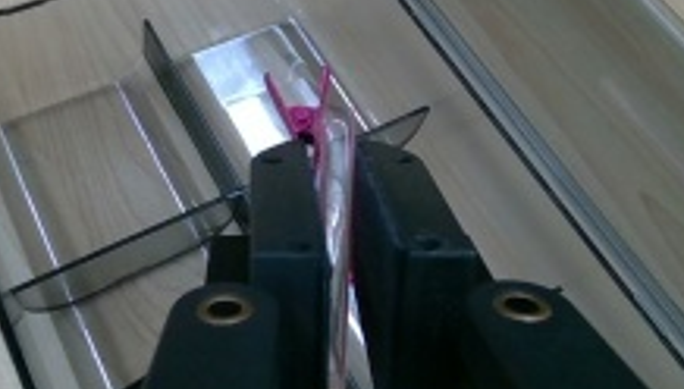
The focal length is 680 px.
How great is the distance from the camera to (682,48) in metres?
0.260

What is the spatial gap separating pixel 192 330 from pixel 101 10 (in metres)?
0.133

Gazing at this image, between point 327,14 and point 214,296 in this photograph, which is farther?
point 327,14

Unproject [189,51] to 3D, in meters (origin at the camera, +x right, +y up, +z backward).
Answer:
(-0.049, 0.045, -0.211)

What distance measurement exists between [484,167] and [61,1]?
0.133 meters

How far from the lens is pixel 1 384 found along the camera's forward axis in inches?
6.41

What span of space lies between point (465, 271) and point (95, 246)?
0.435 feet

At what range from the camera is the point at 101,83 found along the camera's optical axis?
20.0 centimetres

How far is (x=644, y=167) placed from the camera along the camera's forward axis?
0.234 metres

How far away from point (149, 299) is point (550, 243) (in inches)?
4.68

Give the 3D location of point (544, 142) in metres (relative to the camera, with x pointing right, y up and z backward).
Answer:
(0.063, 0.017, -0.223)

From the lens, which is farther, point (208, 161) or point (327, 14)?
point (327, 14)

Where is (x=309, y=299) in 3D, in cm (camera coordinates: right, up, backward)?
(-0.4, -1.2, -7.7)

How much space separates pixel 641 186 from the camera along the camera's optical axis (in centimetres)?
23.1

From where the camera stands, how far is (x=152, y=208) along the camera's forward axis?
19.0 centimetres

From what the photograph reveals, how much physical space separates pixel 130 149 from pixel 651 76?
0.599 feet

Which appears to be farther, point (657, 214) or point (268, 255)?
point (657, 214)

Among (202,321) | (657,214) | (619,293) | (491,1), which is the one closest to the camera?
(202,321)

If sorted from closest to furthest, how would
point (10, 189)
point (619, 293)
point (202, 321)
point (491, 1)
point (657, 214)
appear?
point (202, 321) < point (10, 189) < point (619, 293) < point (657, 214) < point (491, 1)

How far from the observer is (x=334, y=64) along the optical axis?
0.727ft

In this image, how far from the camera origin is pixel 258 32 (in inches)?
8.70

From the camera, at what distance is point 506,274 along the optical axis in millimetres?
205

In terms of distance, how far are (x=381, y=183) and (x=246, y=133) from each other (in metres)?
0.121
